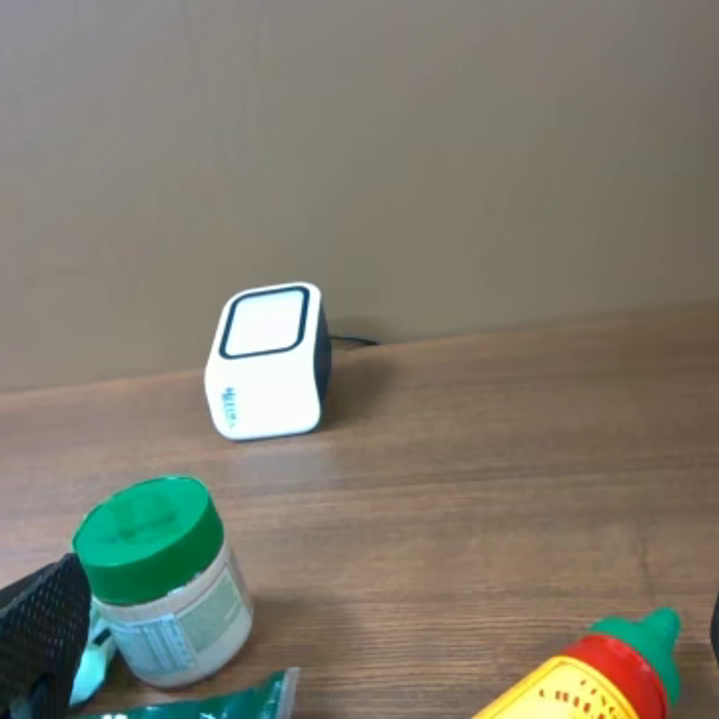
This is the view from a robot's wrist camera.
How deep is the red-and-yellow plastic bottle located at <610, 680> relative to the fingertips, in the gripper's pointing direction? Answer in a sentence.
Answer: The gripper's remaining advance to be level with the red-and-yellow plastic bottle located at <610, 680> is 8.7 cm.
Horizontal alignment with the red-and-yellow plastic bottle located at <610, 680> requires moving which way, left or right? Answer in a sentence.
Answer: To grasp the red-and-yellow plastic bottle located at <610, 680>, the jaws have to slide right.
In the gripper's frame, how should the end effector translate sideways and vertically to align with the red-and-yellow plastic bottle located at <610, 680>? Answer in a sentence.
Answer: The gripper should go 7.3 cm to the right and 12.5 cm down.
